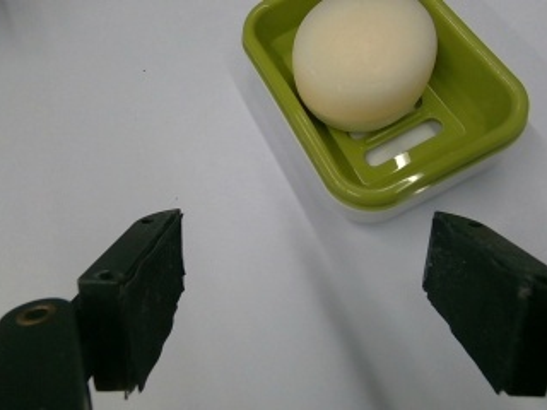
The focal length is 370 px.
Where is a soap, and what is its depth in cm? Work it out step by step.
Position in the image: (364, 58)
Edge pixels: (291, 69), (433, 69)
Span in pixels = 433 - 291 = 142 px
Real span ≈ 6.4 cm
Distance = focal length * real span / span in pixels = 370 * 6.4 / 142 = 16.7 cm
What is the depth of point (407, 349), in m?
0.162
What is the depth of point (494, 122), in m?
0.167
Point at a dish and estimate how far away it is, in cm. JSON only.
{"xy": [496, 110], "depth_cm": 16.4}
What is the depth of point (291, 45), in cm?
20.7
